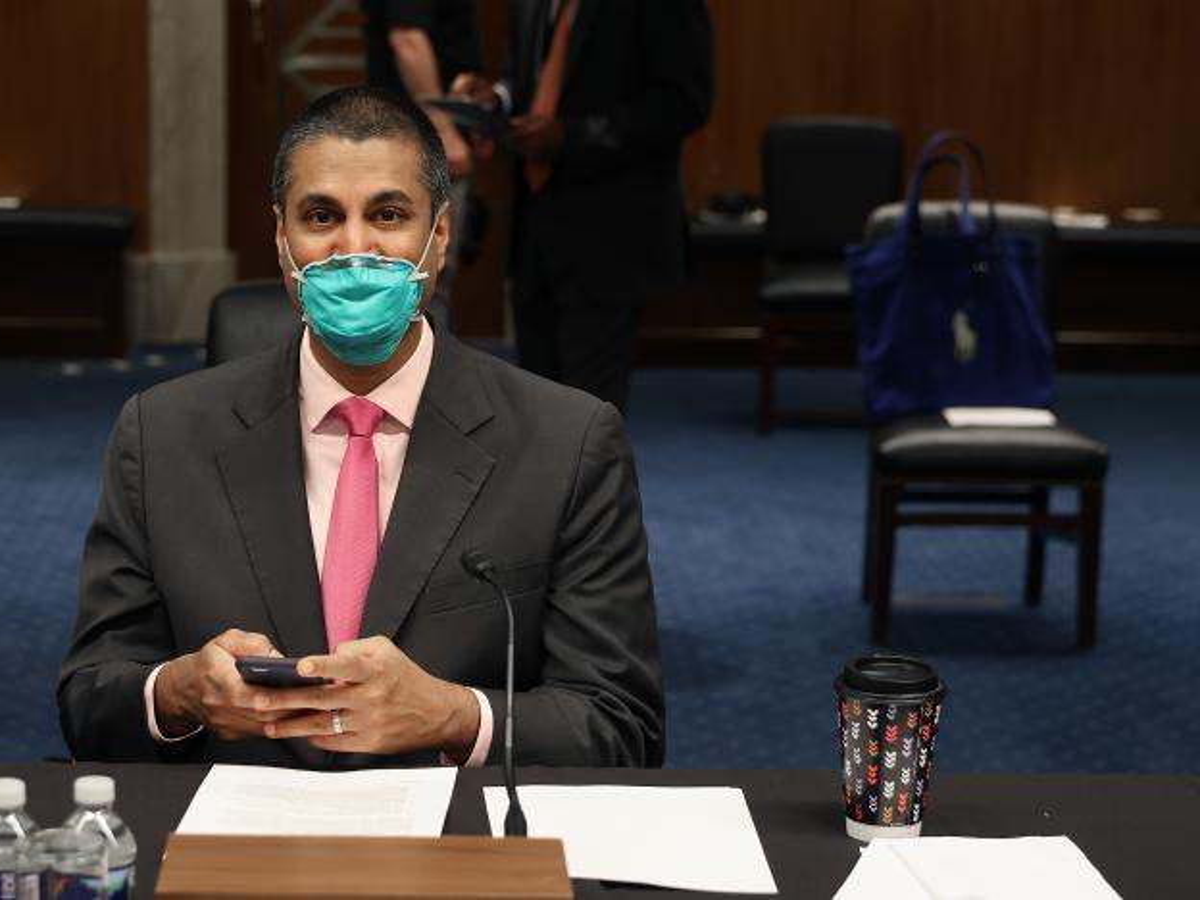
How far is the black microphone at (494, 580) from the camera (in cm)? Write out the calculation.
Edges: (485, 555), (526, 836)
Physical size across the view: about 29.4 cm
Apparent size = sqrt((526 - 485)^2 + (836 - 555)^2) = 284 px
Focal length: about 2390 px
Distance from the camera = focal length * physical size / apparent size = 2390 * 29.4 / 284 = 247.4 cm
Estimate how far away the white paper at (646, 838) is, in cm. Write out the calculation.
Edges: (528, 834), (760, 838)
Physical size across the view: about 23.9 cm
Apparent size = sqrt((760 - 528)^2 + (838 - 834)^2) = 232 px
Distance from the camera = focal length * physical size / apparent size = 2390 * 23.9 / 232 = 246.2 cm
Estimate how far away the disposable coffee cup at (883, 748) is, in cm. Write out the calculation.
Edges: (887, 654), (902, 836)
Physical size across the view: about 19.0 cm
Apparent size = sqrt((902 - 887)^2 + (836 - 654)^2) = 183 px
Distance from the camera = focal length * physical size / apparent size = 2390 * 19.0 / 183 = 248.1 cm
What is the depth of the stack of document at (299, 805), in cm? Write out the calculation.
Edges: (190, 800), (450, 802)
Physical size across the view: about 27.1 cm
Apparent size = sqrt((450 - 190)^2 + (802 - 800)^2) = 260 px
Distance from the camera = focal length * physical size / apparent size = 2390 * 27.1 / 260 = 249.1 cm
